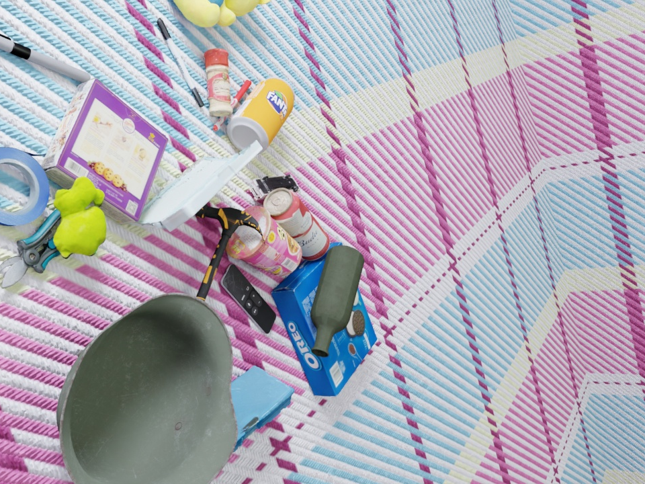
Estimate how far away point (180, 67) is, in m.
0.987
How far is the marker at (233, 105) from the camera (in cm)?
107.8
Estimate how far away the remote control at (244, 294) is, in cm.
106.4
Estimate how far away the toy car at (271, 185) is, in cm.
112.5
